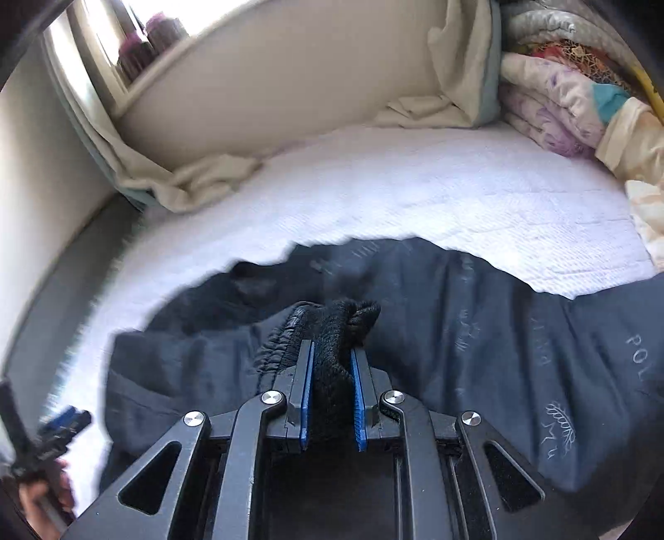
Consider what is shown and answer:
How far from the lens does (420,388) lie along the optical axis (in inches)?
6.01

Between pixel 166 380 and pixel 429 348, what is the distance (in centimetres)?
22.9

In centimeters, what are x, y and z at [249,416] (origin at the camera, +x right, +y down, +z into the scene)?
(-2.3, 3.9, 6.6)

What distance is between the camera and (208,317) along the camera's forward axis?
28.7cm

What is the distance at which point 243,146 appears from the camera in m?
0.724

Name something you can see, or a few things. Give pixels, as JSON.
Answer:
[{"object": "ribbed black knit cuff", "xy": [349, 320]}]

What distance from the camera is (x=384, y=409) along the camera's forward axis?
74mm

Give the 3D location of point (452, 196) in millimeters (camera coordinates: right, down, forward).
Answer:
(167, -118, 302)

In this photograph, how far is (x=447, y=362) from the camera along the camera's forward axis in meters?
0.152

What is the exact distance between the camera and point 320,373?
0.096 metres

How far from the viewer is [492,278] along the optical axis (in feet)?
0.574

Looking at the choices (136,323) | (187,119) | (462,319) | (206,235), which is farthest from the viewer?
(187,119)

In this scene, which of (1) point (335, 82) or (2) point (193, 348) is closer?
(2) point (193, 348)

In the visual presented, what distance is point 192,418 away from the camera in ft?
0.204

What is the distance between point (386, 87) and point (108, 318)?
3.285ft

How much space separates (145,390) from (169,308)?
0.163 meters

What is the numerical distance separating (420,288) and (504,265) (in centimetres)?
10.3

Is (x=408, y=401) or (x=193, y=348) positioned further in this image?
(x=193, y=348)
